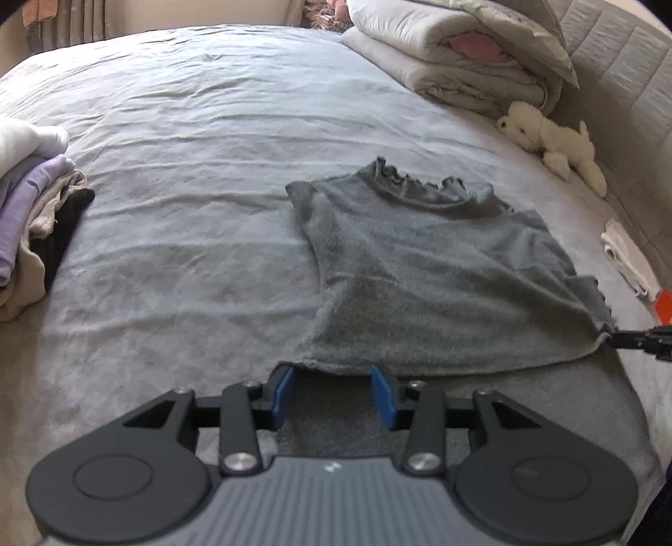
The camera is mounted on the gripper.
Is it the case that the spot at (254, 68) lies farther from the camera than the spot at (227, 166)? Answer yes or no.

Yes

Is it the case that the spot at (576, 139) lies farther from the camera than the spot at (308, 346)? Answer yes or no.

Yes

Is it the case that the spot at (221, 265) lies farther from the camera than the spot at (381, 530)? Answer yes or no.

Yes

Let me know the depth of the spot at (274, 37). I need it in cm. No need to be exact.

Approx. 73 cm

